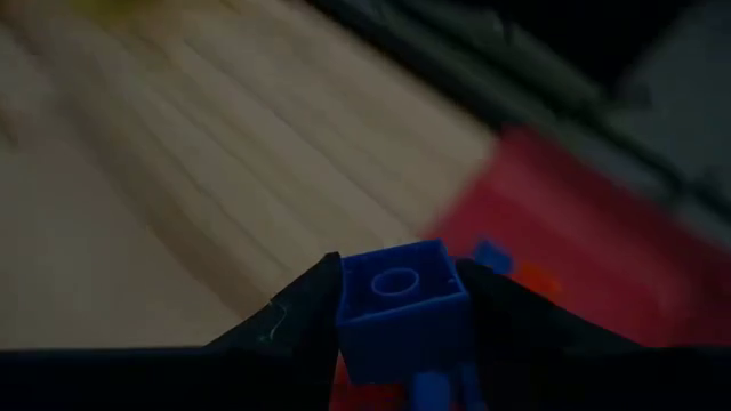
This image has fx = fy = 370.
Would a ruler show the small blue block at pixel (404, 319) as wider than 0.062 m? (Y/N) -> N
